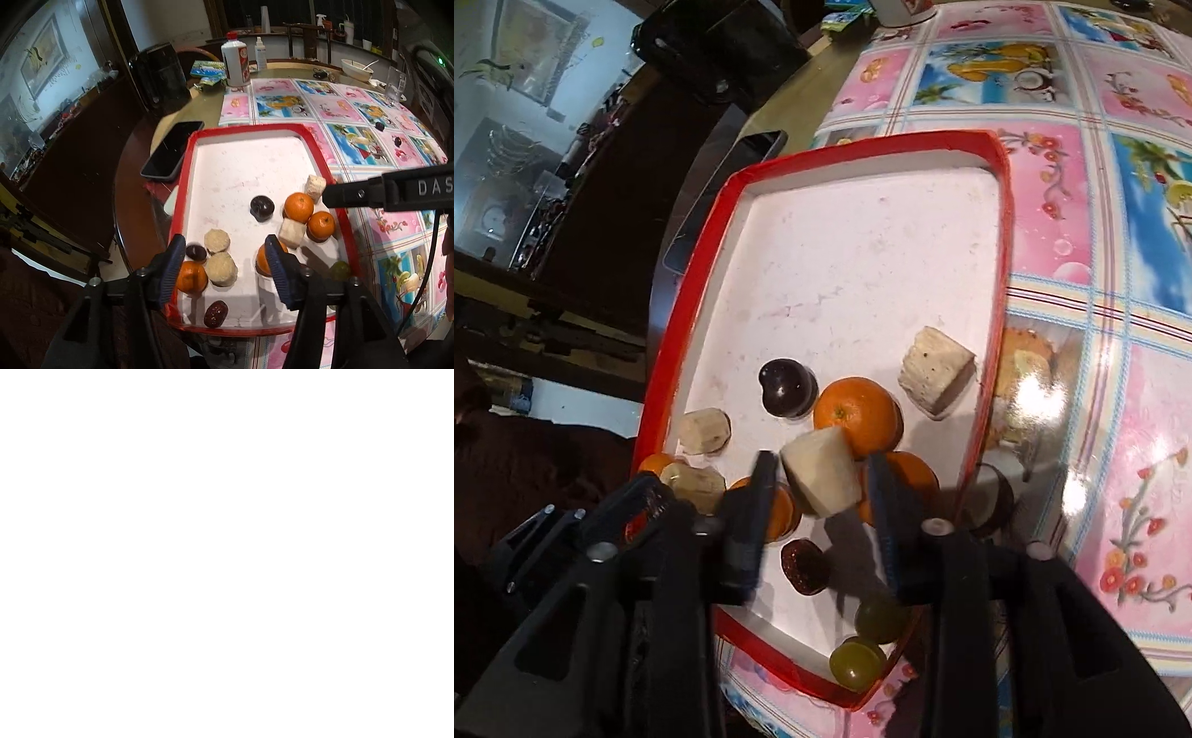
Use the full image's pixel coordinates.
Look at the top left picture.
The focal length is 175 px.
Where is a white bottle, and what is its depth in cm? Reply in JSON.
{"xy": [235, 64], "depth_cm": 41.4}
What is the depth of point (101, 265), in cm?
102.8
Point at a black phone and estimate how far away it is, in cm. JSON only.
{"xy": [172, 150], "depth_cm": 31.9}
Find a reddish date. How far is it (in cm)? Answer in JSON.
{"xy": [216, 314], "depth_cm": 14.2}
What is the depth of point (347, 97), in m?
0.39
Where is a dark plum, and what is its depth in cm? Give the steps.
Pixel: (261, 207)
Edges: (253, 198), (270, 218)
Size in the image = √((270 - 253)² + (218 - 198)²) = 26 px
True size ≈ 3.2 cm
Depth = focal length × true size / size in the image = 175 × 3.2 / 26 = 21.5 cm
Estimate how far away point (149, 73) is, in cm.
38.1
